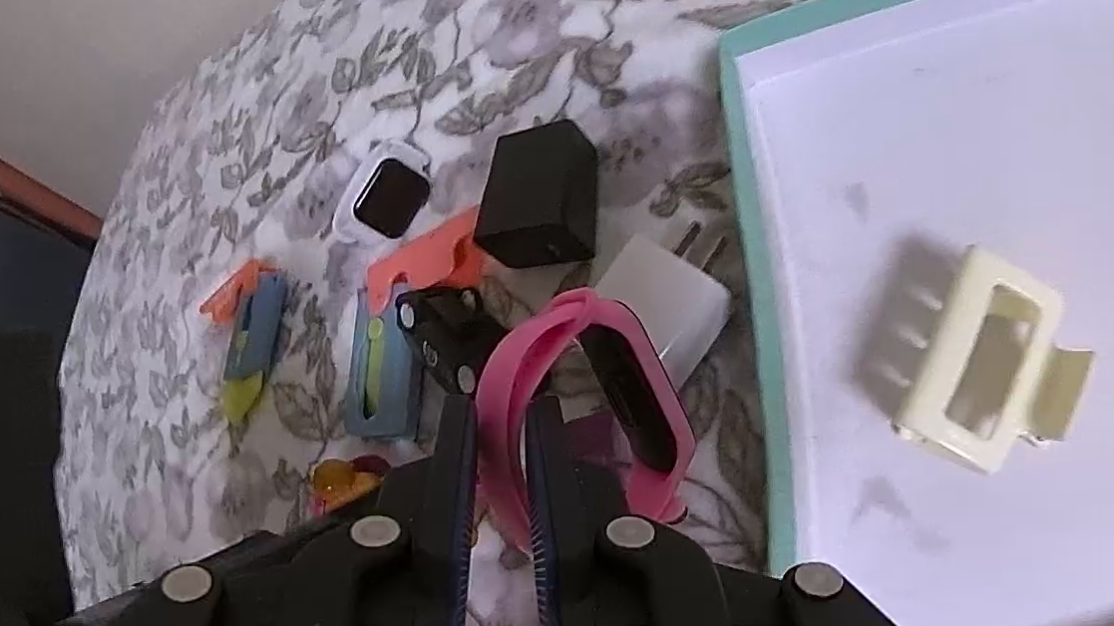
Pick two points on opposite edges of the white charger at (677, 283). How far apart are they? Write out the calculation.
Actual size ≈ 4.1 cm
Edge pixels: (637, 236), (719, 333)
Size in pixels = √((719 − 637)² + (333 − 236)²) = 127 px
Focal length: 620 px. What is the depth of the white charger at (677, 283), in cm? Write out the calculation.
Depth = focal length × actual size / size in pixels = 620 × 4.1 / 127 = 20.0 cm
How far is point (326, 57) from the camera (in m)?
0.466
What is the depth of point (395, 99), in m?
0.372
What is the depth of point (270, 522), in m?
0.294
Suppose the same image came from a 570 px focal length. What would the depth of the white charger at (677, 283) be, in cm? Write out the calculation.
Depth = focal length × actual size / size in pixels = 570 × 4.1 / 127 = 18.4 cm
